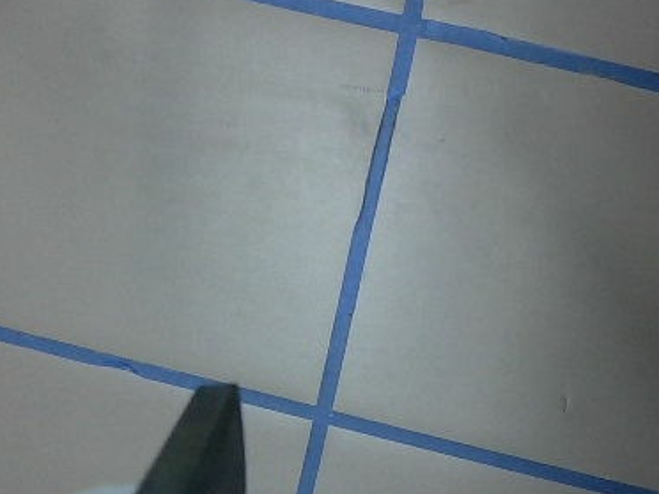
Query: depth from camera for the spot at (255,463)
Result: 20.7 in
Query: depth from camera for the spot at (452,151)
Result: 17.7 in
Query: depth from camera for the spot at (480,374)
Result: 19.0 in
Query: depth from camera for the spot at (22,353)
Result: 21.0 in
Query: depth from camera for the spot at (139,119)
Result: 18.8 in
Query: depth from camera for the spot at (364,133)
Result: 18.0 in
